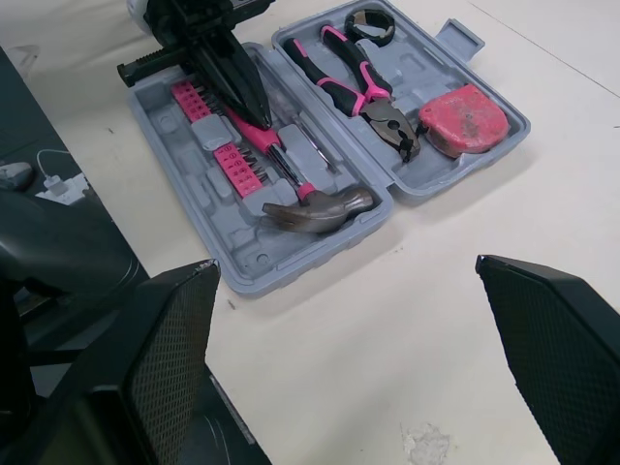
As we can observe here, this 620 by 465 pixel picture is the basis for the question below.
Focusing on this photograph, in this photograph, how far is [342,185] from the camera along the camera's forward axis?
0.889 feet

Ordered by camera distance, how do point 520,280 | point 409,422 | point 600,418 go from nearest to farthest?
1. point 600,418
2. point 520,280
3. point 409,422

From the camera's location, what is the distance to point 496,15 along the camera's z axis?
398 mm

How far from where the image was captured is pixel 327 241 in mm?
243

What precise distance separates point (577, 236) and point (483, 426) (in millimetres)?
152

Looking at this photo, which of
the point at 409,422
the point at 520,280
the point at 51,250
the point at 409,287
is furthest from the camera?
the point at 51,250

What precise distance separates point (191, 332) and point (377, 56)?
0.323m

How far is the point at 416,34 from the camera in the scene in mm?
339

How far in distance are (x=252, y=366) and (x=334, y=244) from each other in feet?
0.291

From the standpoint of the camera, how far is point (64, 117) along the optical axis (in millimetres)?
317

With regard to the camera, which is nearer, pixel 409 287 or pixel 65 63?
pixel 409 287

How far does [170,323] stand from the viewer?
7.0 cm

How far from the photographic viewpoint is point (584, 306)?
0.216 feet

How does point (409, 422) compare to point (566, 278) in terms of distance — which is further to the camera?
point (409, 422)

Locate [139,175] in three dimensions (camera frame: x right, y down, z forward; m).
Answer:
(-0.132, -0.047, 0.288)

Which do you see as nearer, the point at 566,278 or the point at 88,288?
the point at 566,278

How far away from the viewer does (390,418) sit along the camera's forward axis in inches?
8.29

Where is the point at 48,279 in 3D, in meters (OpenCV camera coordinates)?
(-0.259, 0.041, 0.370)

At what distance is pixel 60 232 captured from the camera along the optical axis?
0.370 metres

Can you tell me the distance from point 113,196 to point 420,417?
255mm

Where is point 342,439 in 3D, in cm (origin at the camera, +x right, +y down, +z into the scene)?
(1.6, 10.9, 20.5)

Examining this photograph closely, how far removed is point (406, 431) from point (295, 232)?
0.135 meters

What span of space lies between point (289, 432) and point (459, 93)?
274 millimetres
